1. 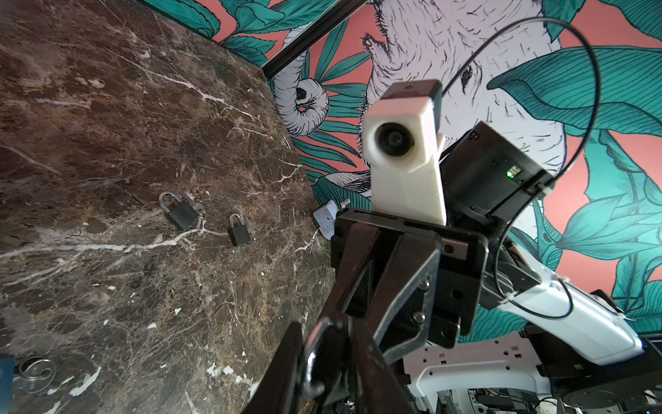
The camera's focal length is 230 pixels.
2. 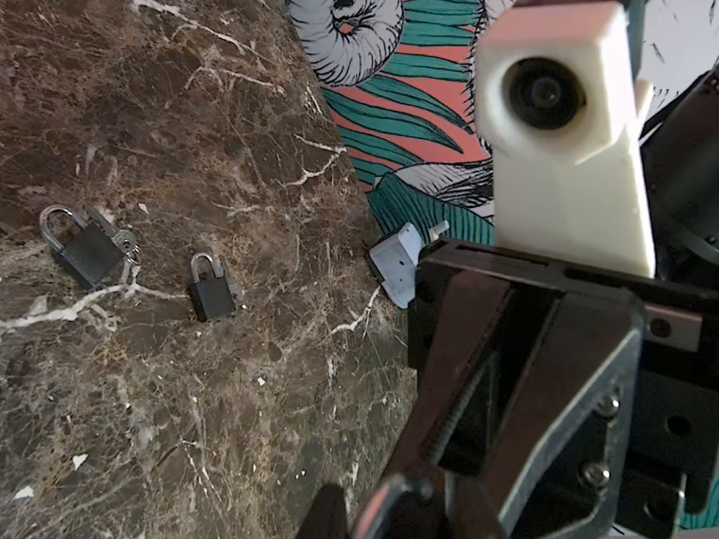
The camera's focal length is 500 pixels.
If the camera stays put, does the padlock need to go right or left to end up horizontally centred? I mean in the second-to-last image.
right

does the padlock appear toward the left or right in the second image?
left

